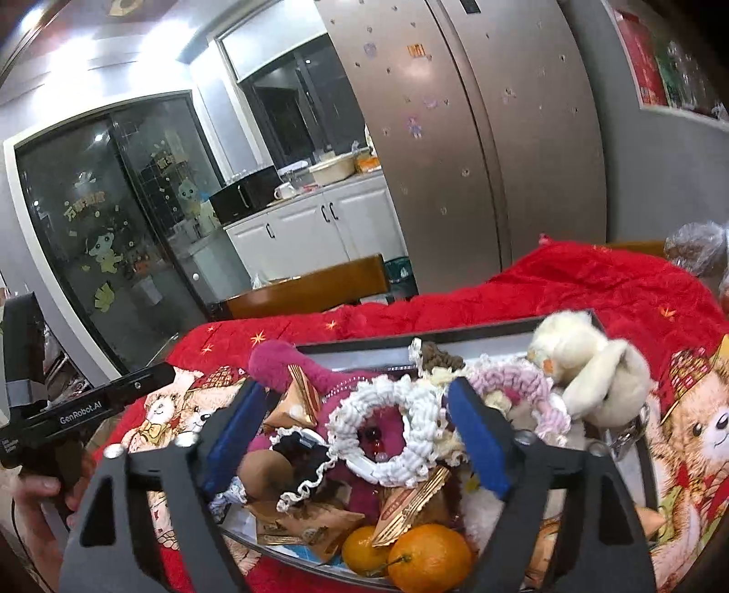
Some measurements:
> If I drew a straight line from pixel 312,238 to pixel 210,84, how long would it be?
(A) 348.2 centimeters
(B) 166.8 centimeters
(B)
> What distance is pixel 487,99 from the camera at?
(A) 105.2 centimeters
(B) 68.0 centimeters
(B)
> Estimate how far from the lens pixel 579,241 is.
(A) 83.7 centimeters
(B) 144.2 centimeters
(A)
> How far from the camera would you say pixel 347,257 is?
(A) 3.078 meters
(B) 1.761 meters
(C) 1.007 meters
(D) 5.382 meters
(B)
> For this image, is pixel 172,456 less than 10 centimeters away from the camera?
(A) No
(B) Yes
(B)
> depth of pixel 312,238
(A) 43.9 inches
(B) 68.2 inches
(B)
